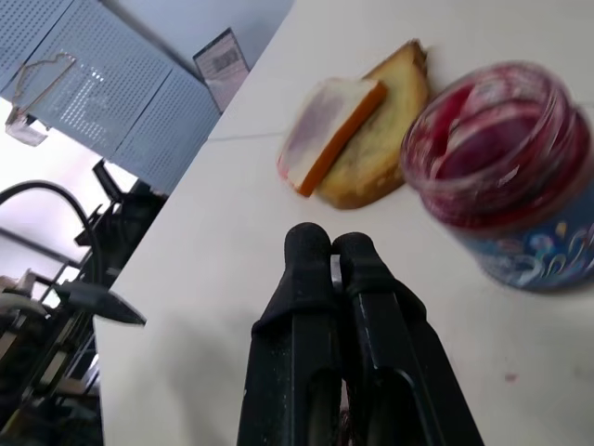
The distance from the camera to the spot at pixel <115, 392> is 16.6 inches.
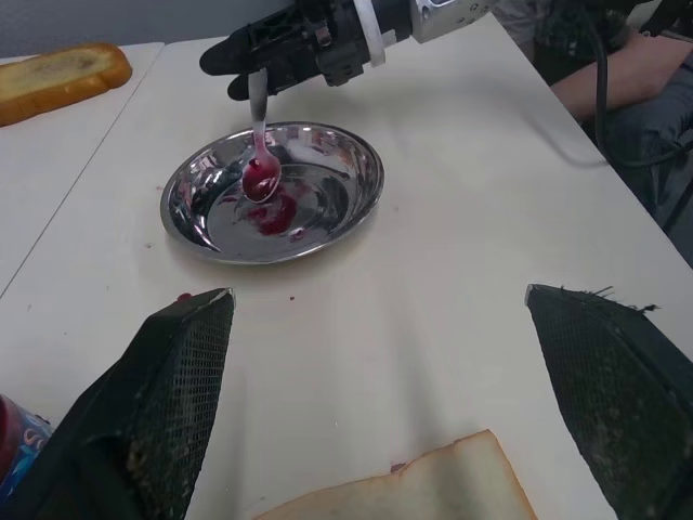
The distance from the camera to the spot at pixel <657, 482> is 2.5 inches.
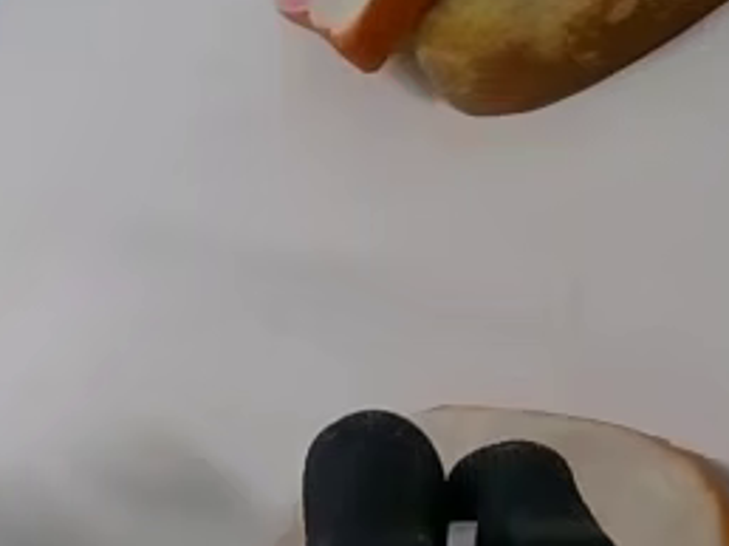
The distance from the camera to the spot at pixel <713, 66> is 9.2 inches.
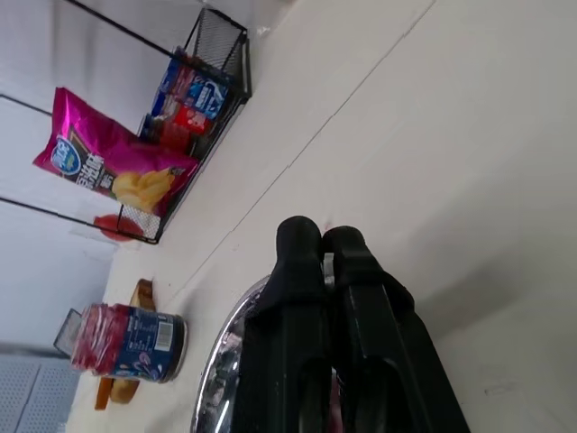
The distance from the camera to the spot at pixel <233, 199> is 13.3 inches.
